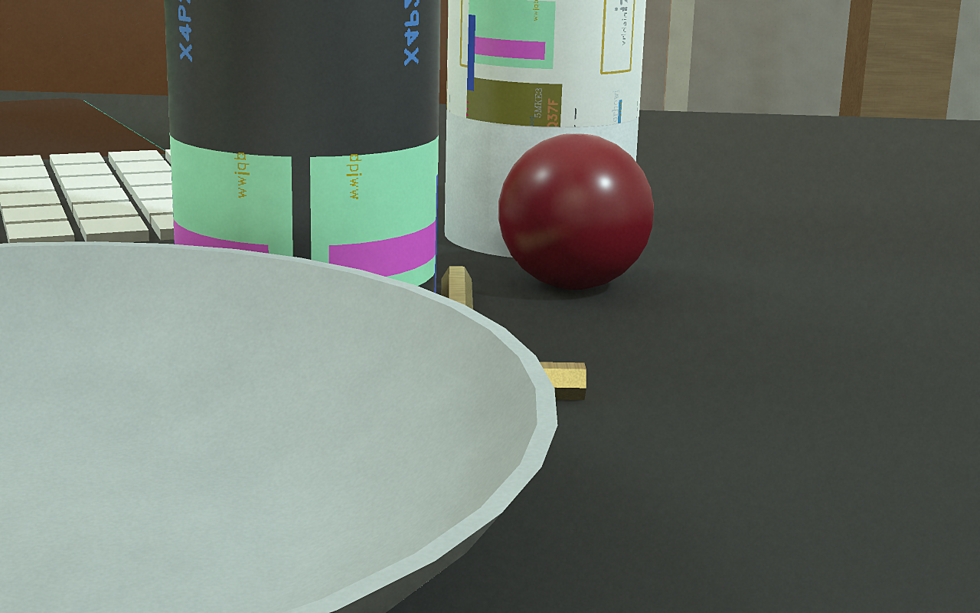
measured depth of the point at (326, 188): 293 mm
more remote of the ball at (576, 211) and the point at (321, 292): The ball at (576, 211)
closer to camera (the point at (454, 532) vs the point at (254, 206)): The point at (454, 532)
